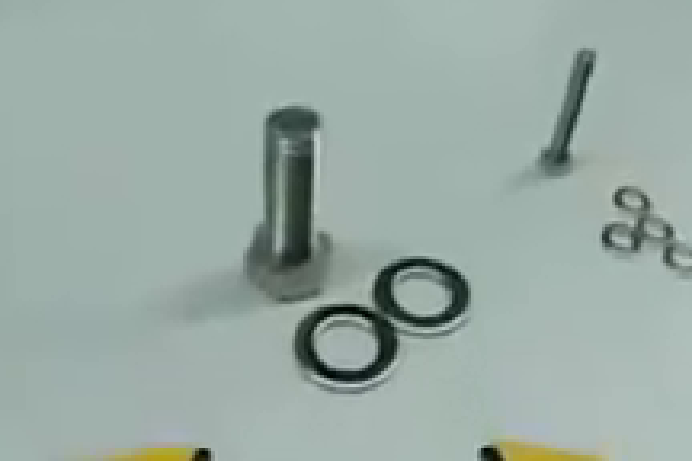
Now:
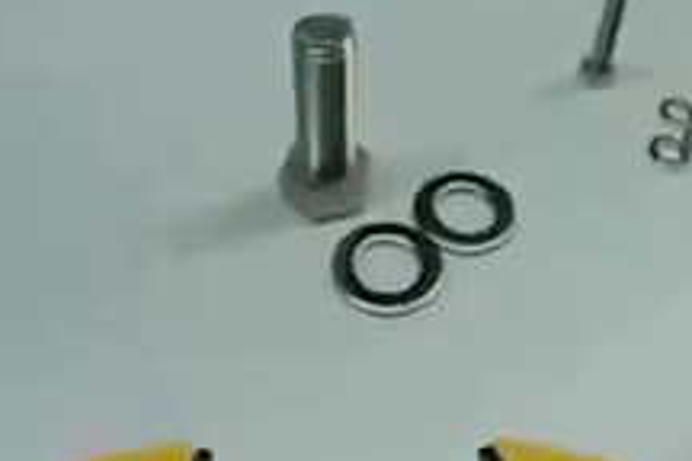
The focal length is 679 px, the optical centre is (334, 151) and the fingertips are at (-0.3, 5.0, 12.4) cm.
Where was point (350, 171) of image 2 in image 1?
[314, 255]
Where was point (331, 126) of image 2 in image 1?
[297, 212]
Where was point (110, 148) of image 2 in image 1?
[82, 221]
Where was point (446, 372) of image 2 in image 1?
[403, 446]
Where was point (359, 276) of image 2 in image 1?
[319, 353]
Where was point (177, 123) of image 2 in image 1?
[148, 200]
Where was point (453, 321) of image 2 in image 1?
[409, 398]
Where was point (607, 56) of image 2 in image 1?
[565, 146]
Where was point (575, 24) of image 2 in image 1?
[535, 115]
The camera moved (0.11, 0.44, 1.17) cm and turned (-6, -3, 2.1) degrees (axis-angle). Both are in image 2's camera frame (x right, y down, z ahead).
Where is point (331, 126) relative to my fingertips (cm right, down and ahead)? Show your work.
In image 1: (297, 212)
Lens distortion: small
Corrected for the turn = (297, 212) rotated by (6, 3, -2.1) degrees = (334, 141)
Shift in y = 141 − 126 = 15 px
Pixels from centre = 141 − 151 = -10 px
Depth = (focal length × move down − pixels from centre × move ahead) / shift = (679 × 0.44 − (-10) × 1.17) / 15 = (298.76 − (-11.7)) / 15 = 310.46 / 15 = 20.7 cm
Right of the camera = (x − centre x) × depth / focal length = (331 − 334) × 20.7 / 679 = -0.1 cm
Down from the camera = (y − centre y) × depth / focal length = (126 − 151) × 20.7 / 679 = -0.8 cm
Offset = (right, down, depth) − fingertips = (-0.1, -0.8, 20.7) − (-0.3, 5.0, 12.4) = (0.2, -5.8, 8.3) cm
Between the fingers? no
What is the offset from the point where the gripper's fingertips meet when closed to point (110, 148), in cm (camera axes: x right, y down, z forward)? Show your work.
In image 1: (82, 221)
Lens distortion: too large to triangulate
Depth ≈ 26.0 cm
Right of the camera ≈ -8.9 cm
Down from the camera ≈ -0.1 cm
Offset = (right, down, depth) − fingertips = (-8.9, -0.1, 26.0) − (-0.3, 5.0, 12.4) = (-8.6, -5.1, 13.6) cm
Between the fingers? no
